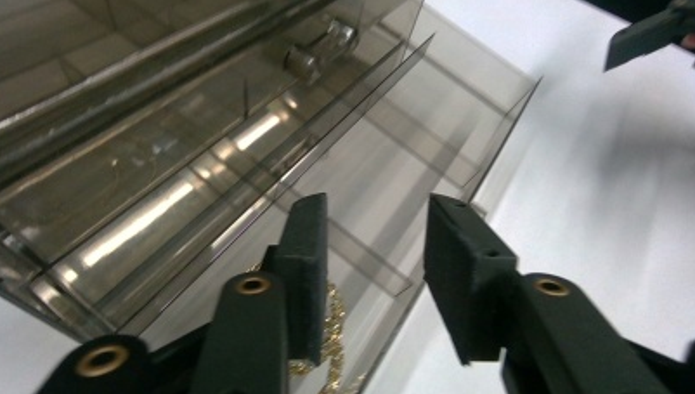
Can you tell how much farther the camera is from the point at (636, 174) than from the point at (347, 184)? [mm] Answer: 58
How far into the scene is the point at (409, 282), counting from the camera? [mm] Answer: 193
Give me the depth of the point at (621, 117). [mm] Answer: 310
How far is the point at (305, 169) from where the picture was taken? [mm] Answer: 217
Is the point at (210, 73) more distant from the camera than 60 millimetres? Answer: Yes.
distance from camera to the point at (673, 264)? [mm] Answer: 236
